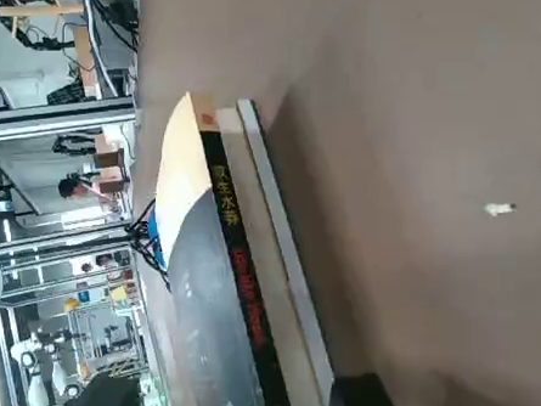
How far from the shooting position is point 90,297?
4751 millimetres

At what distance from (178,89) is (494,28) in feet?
1.37

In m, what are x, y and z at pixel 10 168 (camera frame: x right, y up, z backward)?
(-2.786, 0.369, -5.024)

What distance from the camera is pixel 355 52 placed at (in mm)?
174

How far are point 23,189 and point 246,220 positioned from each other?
5.59 m

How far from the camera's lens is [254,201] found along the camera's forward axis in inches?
10.30

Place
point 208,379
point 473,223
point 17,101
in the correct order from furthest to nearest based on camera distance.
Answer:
point 17,101
point 208,379
point 473,223

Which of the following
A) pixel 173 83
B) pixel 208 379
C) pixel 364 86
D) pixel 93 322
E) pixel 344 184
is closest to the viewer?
pixel 364 86

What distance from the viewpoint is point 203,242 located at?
0.743 feet

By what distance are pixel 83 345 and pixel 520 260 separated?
4994 millimetres

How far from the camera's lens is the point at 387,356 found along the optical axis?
187 millimetres

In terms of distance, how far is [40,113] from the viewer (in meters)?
0.89

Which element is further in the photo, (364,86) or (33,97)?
(33,97)

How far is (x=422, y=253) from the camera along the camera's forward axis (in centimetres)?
15.5

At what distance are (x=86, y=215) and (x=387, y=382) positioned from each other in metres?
5.54

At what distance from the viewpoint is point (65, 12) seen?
155.8 centimetres

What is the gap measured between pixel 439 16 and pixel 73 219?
5696 millimetres

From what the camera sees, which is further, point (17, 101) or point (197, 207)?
point (17, 101)

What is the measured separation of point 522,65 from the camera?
0.361ft

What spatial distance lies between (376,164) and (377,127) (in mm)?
14

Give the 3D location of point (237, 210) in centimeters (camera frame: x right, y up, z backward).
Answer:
(-1.5, -0.4, -20.9)

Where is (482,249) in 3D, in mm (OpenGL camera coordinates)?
(59, -13, -130)

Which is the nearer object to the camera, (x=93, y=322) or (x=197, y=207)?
(x=197, y=207)
